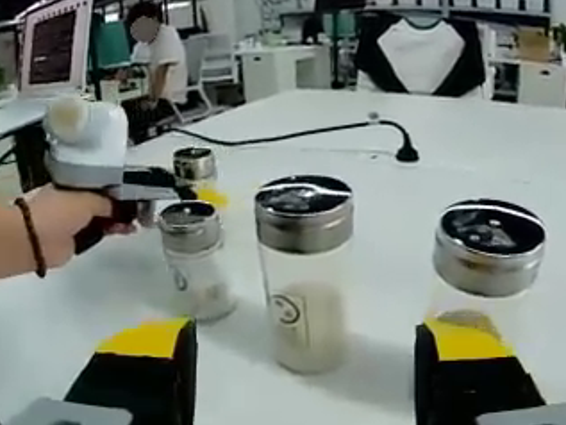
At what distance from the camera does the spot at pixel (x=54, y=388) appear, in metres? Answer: The depth is 0.216 m.
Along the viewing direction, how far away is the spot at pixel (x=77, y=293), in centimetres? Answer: Approximately 31.7 cm.
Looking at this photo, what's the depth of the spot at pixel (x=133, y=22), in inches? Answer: It's 80.3 in away.
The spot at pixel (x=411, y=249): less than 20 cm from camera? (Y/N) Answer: N
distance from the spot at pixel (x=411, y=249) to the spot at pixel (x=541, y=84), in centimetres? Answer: Around 261.7 cm, point to point.
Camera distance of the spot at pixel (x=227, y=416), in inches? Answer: Roughly 8.2 in from the viewpoint.
